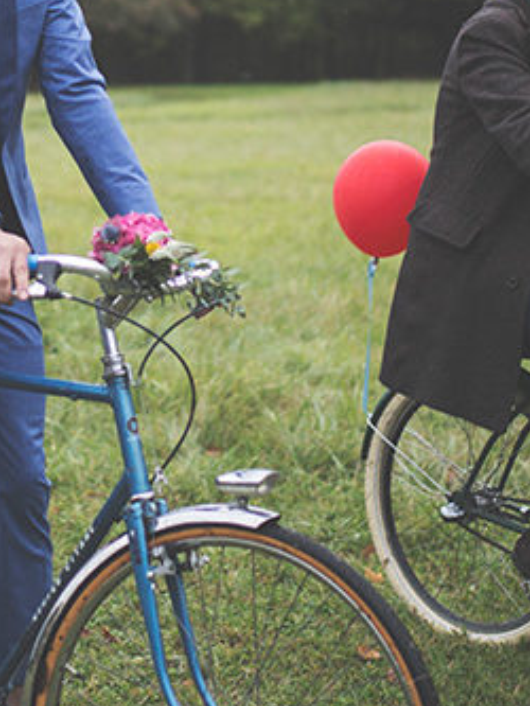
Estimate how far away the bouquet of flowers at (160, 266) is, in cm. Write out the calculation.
Endpoints: (90, 255), (233, 279)
Real span ≈ 26.1 cm
Apparent span = √((233 − 90)² + (279 − 255)²) = 145 px
Focal length ≈ 1490 px
Distance = focal length × real span ÷ apparent span = 1490 × 26.1 ÷ 145 = 268.2 cm
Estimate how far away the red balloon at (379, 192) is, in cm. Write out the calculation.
Endpoints: (380, 140), (379, 259)
Real span ≈ 36.9 cm
Apparent span = √((380 − 379)² + (259 − 140)²) = 119 px
Distance = focal length × real span ÷ apparent span = 1490 × 36.9 ÷ 119 = 462.0 cm
